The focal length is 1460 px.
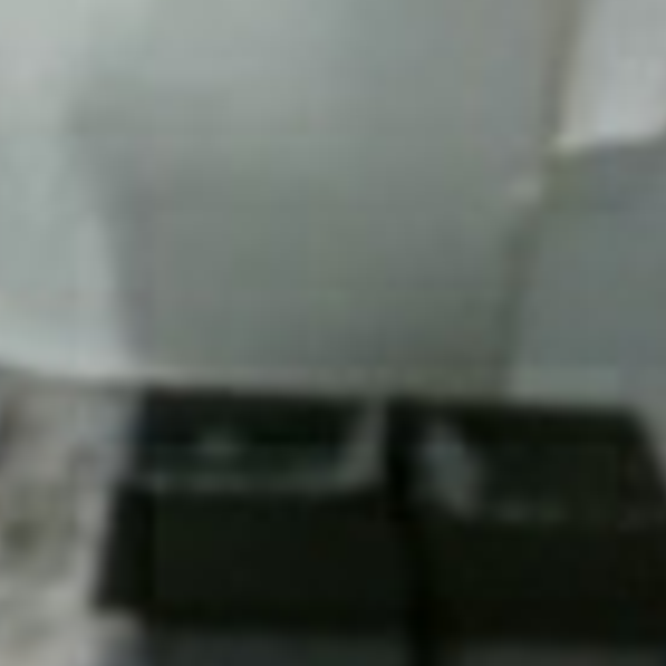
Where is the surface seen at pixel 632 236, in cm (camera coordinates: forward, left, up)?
(9.3, -1.9, 0.6)

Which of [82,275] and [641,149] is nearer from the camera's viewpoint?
[82,275]

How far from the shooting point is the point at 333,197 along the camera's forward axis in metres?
0.064

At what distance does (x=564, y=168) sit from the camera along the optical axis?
0.090 metres

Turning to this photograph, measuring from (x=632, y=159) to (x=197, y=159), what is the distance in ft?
0.119

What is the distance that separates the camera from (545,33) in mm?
61

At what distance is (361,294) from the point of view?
0.067m

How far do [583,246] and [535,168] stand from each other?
3.0 centimetres

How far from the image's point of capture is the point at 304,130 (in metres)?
0.061

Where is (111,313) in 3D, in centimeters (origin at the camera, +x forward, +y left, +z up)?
(6.6, 1.0, 0.1)

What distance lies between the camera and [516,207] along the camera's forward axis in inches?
2.56

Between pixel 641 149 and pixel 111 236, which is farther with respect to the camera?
pixel 641 149

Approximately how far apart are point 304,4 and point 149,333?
0.058ft

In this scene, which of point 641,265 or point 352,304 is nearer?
point 352,304

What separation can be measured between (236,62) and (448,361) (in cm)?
1.8

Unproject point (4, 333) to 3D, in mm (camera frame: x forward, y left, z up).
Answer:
(67, 15, 0)

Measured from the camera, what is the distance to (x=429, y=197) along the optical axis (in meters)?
0.064

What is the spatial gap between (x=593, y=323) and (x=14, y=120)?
0.159ft

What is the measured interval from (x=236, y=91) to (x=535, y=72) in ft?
0.041

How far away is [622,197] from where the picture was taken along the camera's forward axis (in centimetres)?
9.1

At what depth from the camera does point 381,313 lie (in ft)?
0.221
